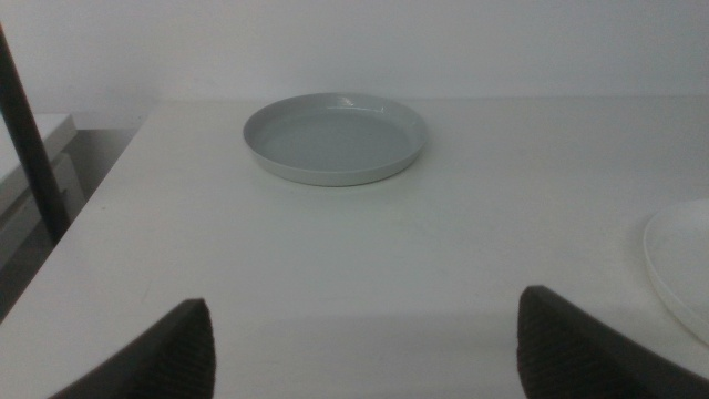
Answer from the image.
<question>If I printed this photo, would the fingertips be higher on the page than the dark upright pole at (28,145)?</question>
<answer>No</answer>
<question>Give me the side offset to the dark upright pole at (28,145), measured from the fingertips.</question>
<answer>9.6 in left</answer>
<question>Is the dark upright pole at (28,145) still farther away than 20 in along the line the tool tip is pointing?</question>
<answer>No</answer>
